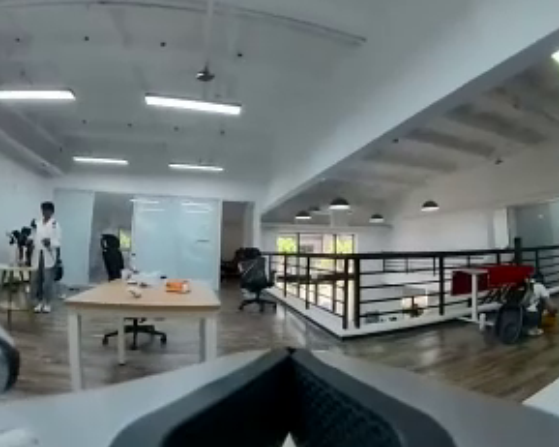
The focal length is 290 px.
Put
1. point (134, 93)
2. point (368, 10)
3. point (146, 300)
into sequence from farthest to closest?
point (134, 93)
point (368, 10)
point (146, 300)

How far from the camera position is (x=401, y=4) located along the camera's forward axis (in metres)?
2.136

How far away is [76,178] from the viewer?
18.743ft

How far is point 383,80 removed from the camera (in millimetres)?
2501

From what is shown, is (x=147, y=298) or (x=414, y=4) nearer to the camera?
(x=147, y=298)

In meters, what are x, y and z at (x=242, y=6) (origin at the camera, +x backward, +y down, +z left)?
(-2.481, -2.151, 0.401)

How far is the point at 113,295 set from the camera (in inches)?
62.56

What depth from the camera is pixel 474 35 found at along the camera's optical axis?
58.01 inches

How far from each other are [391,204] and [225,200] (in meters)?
3.296

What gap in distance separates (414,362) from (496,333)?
50.50 inches

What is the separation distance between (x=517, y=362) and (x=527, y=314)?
792mm

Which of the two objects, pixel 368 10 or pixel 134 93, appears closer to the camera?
pixel 368 10

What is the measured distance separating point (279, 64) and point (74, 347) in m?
3.631

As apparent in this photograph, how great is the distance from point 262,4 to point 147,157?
436.1cm

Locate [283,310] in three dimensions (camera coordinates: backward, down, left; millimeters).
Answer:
(-4586, 1396, -52)

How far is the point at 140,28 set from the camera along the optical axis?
109.86 inches

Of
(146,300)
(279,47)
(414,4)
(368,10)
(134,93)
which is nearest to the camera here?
(146,300)

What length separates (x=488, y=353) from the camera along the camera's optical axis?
2260 millimetres

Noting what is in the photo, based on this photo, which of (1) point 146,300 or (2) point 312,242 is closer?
(1) point 146,300

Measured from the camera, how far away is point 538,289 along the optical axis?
2.510m

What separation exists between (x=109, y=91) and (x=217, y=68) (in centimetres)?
200.4

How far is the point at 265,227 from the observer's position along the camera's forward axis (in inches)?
212.65

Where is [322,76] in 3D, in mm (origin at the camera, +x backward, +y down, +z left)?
(-3696, -2026, -567)
